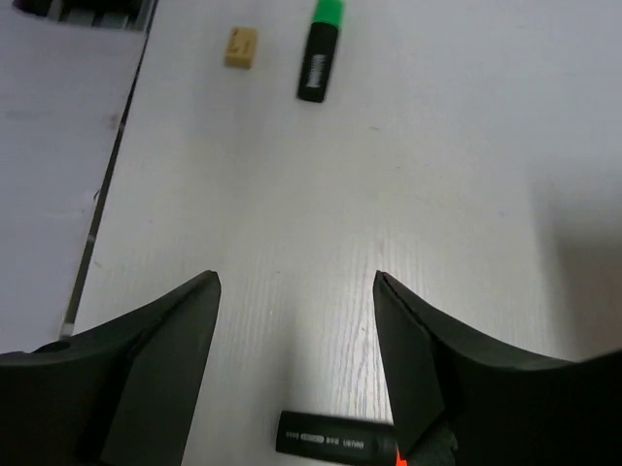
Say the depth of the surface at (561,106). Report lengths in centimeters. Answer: 33.3 centimeters.
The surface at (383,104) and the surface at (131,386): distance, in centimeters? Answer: 30.2 centimeters.
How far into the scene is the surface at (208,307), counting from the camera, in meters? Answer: 0.135 meters.
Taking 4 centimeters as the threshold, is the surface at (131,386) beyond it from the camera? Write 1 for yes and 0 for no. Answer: 1
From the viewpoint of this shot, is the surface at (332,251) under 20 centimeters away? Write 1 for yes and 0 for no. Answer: 0
